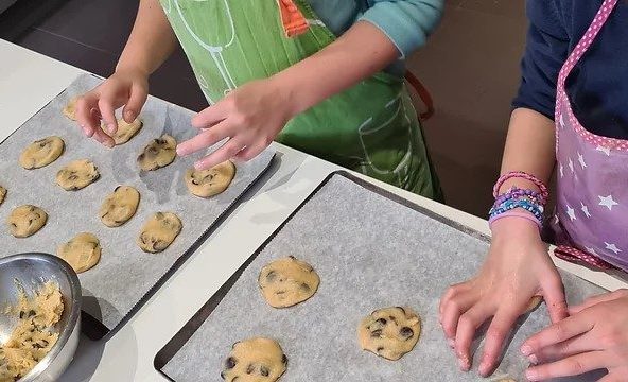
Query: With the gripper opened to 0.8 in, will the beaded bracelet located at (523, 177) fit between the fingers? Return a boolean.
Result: False
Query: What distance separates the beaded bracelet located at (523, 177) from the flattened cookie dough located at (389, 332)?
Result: 8 in.
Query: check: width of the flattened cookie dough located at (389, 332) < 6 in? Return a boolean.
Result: True
